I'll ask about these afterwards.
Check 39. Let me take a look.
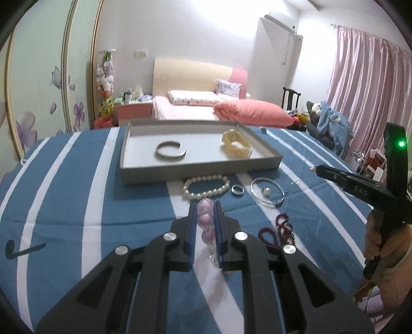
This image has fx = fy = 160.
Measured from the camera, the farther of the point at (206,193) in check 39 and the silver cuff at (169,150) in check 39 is the silver cuff at (169,150) in check 39.
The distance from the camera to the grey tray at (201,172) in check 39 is 11 inches.
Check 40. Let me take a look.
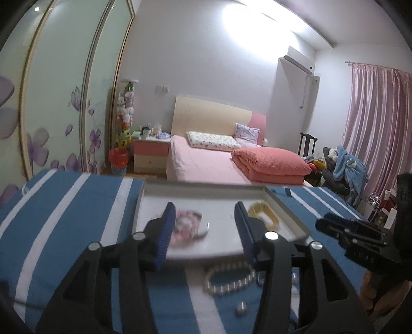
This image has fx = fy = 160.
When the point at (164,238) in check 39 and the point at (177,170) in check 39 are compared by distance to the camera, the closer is the point at (164,238) in check 39.
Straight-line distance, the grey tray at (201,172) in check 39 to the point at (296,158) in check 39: 13 inches.
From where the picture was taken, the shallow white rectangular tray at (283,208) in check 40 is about 14 inches away.
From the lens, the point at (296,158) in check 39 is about 16 inches away.
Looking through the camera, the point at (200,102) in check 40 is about 82 inches away.
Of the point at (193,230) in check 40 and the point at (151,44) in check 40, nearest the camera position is the point at (193,230) in check 40.
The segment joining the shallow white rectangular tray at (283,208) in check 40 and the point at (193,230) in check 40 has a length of 9 inches.
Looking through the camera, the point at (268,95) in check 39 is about 105 inches away.
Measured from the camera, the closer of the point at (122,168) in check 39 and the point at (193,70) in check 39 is the point at (122,168) in check 39.
